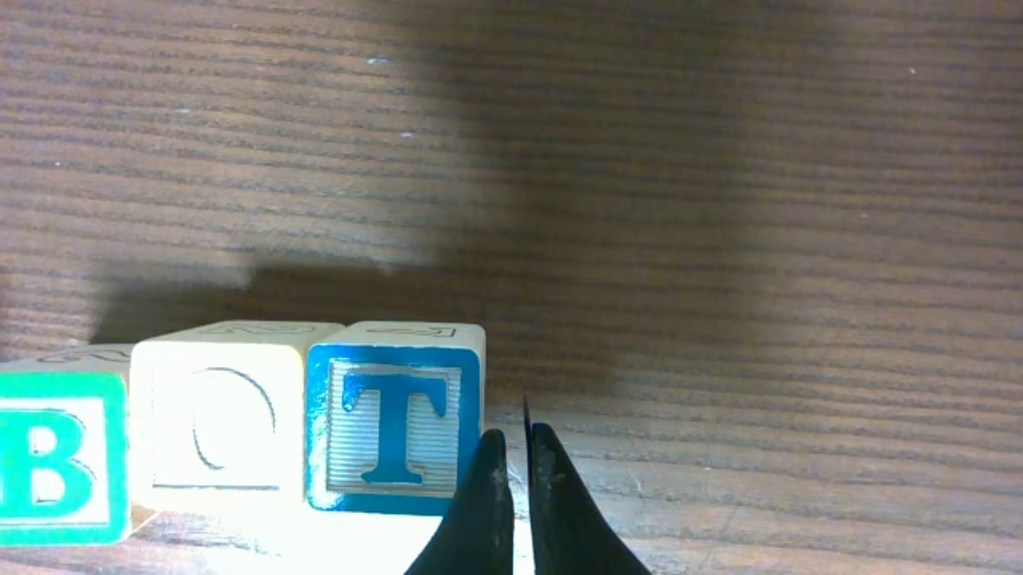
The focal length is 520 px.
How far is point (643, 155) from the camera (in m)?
0.118
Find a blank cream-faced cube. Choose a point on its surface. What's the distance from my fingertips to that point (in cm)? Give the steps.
Where the fingertips would meet: pixel (505, 475), depth ≈ 9.5 cm
Blank cream-faced cube: pixel (218, 374), depth ≈ 8.7 cm
Forward = object depth − fingertip depth = 8.7 − 9.5 = -0.8 cm
Right of the fingertips ≈ -4.9 cm
Down from the fingertips ≈ -2.0 cm
Straight-line distance = √(forward² + right² + down²) = √((-0.8)² + (-4.9)² + (-2.0)²) = 5.4 cm
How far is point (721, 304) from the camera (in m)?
0.120
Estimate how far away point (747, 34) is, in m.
0.117
